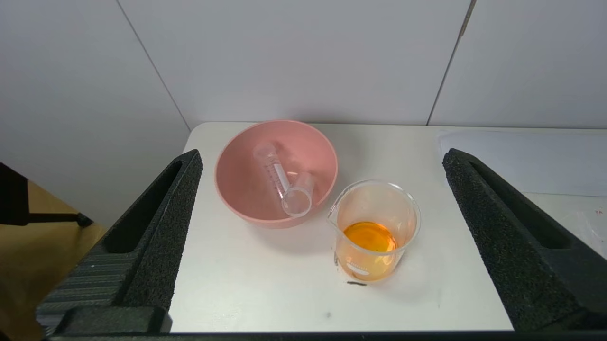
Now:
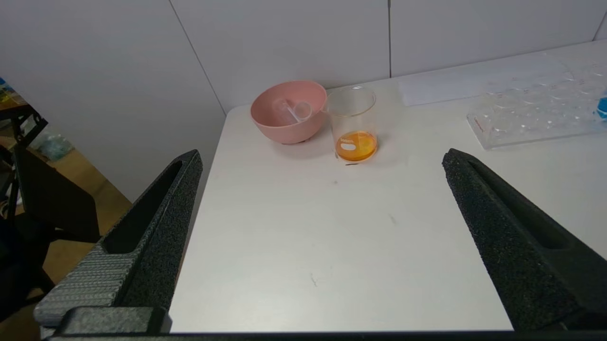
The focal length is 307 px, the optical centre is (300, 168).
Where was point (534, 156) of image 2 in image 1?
out of view
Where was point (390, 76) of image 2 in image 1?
[429, 122]
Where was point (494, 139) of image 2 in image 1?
hidden
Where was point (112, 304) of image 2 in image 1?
on the gripper
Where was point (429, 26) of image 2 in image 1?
[508, 73]
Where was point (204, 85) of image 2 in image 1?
[158, 94]
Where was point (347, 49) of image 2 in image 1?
[377, 82]
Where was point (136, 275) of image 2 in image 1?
on the gripper
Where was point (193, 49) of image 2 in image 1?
[139, 43]
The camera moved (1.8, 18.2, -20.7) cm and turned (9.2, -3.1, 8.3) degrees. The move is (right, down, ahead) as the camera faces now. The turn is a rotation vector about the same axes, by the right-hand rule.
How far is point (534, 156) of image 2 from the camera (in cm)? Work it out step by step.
In image 1: out of view, so can't triangulate
Depth ≈ 45.8 cm
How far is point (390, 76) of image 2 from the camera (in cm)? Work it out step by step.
In image 1: (429, 122)
Lens distortion: small
With the camera's turn undone = (429, 122) rotated by (-9.2, 3.1, -8.3) degrees = (442, 152)
Shift in y = 152 − 76 = 76 px
Pixels from centre = 152 − 168 = -16 px
Depth = (focal length × move down − pixels from centre × move ahead) / shift = (307 × 18.2 − (-16) × (-20.7)) / 76 = (5587.4 − 331.2) / 76 = 5256.2 / 76 = 69.2 cm
